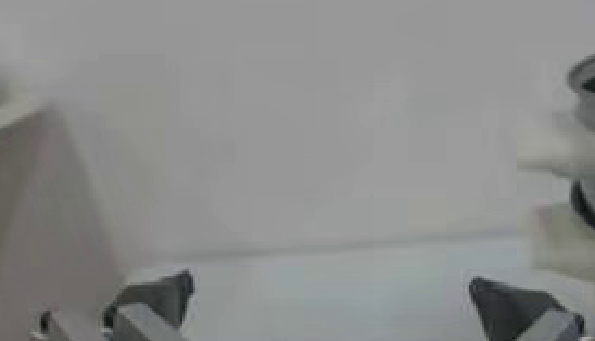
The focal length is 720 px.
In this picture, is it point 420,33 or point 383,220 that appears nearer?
point 420,33

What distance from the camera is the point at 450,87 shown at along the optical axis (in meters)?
0.73

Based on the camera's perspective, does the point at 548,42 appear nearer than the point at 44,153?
Yes

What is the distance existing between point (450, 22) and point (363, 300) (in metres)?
0.29

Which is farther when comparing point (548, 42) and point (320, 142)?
point (320, 142)

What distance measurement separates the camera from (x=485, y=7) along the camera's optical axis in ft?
2.31

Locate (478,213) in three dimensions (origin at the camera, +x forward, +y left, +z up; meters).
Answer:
(0.759, -0.192, -0.045)

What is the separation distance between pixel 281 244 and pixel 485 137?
0.812 ft

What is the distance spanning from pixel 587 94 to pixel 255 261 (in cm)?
47.1

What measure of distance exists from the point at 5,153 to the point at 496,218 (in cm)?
54.6

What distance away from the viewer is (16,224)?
0.83 metres

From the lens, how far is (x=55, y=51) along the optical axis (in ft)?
2.53

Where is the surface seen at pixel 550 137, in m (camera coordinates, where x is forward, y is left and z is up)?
(0.394, -0.141, 0.018)

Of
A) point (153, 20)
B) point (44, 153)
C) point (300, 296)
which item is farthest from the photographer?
point (44, 153)

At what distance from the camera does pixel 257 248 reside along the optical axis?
31.43 inches

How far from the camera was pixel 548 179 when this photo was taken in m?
0.74

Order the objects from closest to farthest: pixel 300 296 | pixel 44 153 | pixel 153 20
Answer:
pixel 300 296 < pixel 153 20 < pixel 44 153

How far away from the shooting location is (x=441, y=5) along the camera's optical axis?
708mm

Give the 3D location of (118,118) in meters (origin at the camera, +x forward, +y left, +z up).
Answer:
(0.781, 0.195, 0.058)

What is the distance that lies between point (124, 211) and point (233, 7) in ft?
0.85

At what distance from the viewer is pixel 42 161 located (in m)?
0.81

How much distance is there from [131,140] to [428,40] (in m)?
0.34

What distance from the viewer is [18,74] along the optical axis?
30.77 inches
